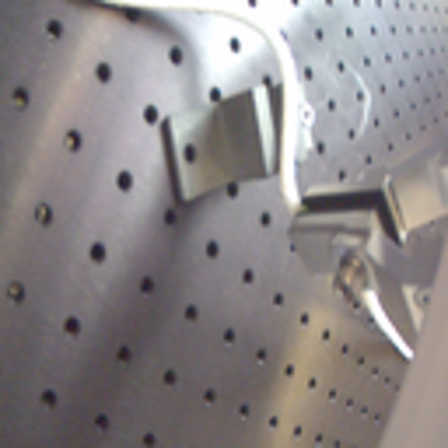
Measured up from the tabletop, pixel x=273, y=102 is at 1.6 centimeters.
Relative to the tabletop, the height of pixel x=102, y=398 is 0.0 centimeters.
